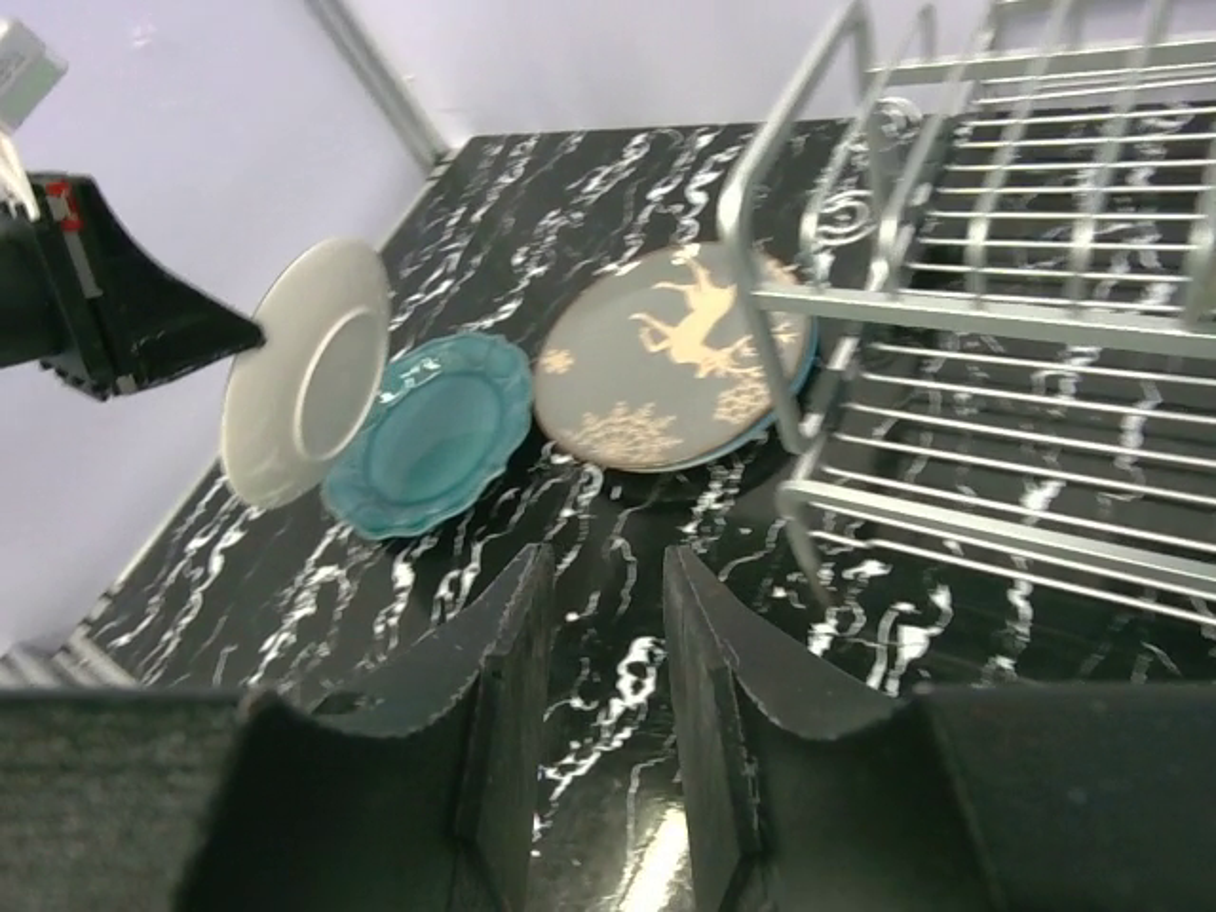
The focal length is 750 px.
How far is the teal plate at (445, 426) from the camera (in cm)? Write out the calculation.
Physical size ≈ 19.9 cm
Edge pixels: (381, 537), (492, 336)
Size in the image = √((492 − 381)² + (537 − 336)²) = 230 px
Depth = focal length × physical size / size in the image = 750 × 19.9 / 230 = 64.9 cm
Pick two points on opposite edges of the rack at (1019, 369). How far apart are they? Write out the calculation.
Physical size ≈ 25.9 cm
Edge pixels: (967, 52), (967, 567)
Size in the image = 567 − 52 = 515 px
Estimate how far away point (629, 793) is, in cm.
41.7
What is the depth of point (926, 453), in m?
0.455
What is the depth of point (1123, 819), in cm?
3.0
